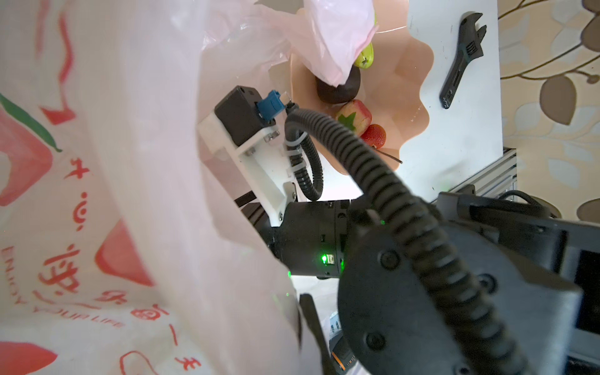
Between pixel column 286, row 223 and the black adjustable wrench at column 461, row 62, which is nearer the lens?
=> pixel column 286, row 223
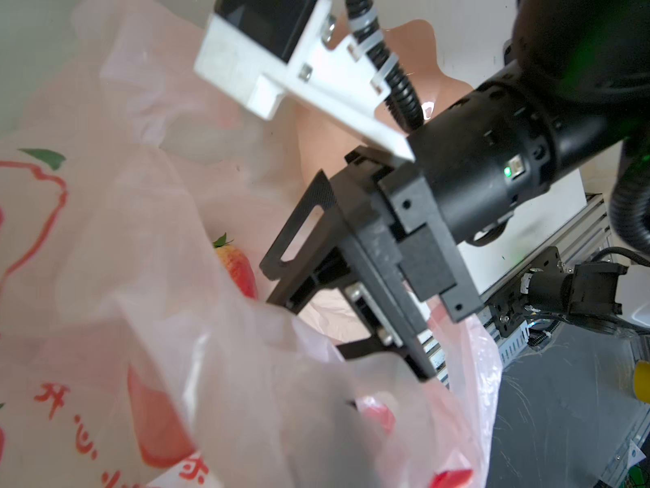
Between pixel column 237, row 145 and pixel column 527, row 255, which is nearer the lens?
=> pixel column 237, row 145
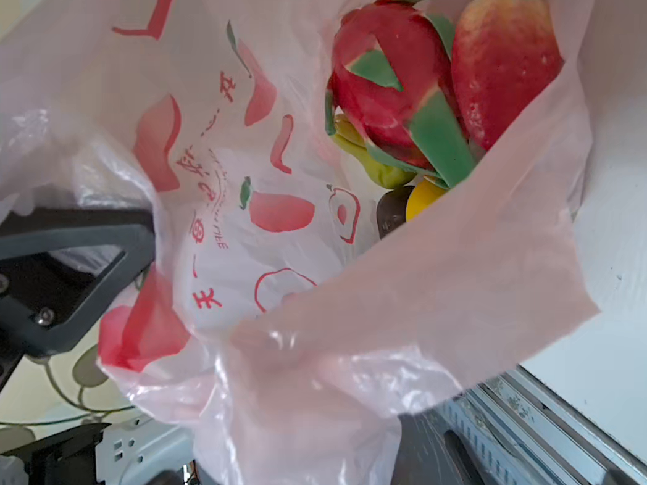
Between the dark plum at column 389, row 214 and the strawberry at column 505, row 63, which is nearer the lens?
=> strawberry
